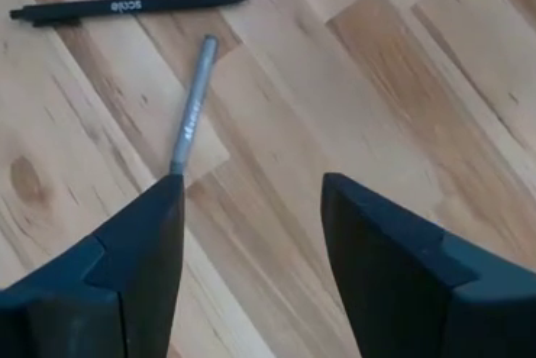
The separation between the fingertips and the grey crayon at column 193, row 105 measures 7 in.
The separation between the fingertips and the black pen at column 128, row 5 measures 8 in.
